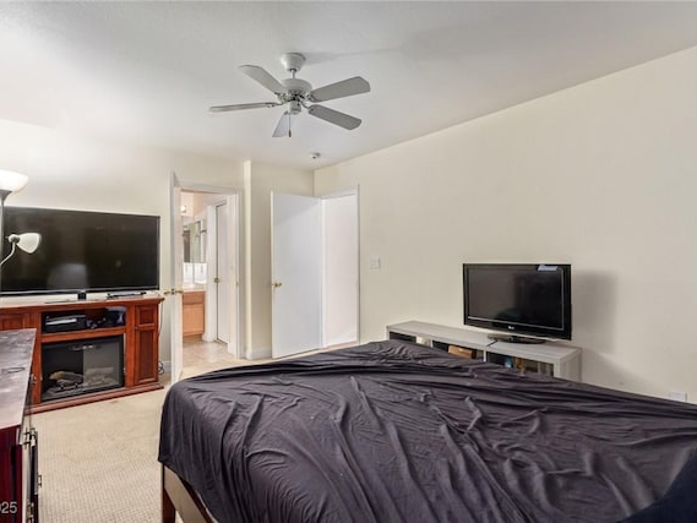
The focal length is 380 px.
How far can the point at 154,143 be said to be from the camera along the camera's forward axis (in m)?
3.87

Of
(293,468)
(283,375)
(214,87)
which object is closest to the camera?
(293,468)

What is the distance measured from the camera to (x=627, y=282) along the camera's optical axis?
100 inches

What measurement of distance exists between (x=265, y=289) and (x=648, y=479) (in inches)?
168

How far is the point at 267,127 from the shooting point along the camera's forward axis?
344 cm

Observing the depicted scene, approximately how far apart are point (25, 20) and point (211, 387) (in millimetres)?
2044

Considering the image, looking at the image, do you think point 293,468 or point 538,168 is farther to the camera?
point 538,168

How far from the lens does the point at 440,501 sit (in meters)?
0.90

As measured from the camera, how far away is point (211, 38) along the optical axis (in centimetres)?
205

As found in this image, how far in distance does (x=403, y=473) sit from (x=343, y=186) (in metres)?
4.04

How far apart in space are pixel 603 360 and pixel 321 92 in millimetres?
2561

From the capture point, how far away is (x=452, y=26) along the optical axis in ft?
6.58

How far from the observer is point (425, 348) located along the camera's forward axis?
7.90 feet

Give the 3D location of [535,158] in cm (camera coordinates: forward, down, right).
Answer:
(299, -80, 146)

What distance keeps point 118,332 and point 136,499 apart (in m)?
1.92

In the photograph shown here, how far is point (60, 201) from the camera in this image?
353 centimetres

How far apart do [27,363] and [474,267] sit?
2.93m

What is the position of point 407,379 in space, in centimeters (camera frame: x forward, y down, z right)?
(179, 55, 28)

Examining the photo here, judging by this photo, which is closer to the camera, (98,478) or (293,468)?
(293,468)

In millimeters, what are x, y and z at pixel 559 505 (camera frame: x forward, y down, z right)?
(899, 570, 492)

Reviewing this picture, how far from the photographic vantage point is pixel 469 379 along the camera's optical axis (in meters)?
1.81

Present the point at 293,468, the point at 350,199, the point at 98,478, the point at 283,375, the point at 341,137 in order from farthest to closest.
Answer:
the point at 350,199 > the point at 341,137 > the point at 98,478 > the point at 283,375 > the point at 293,468
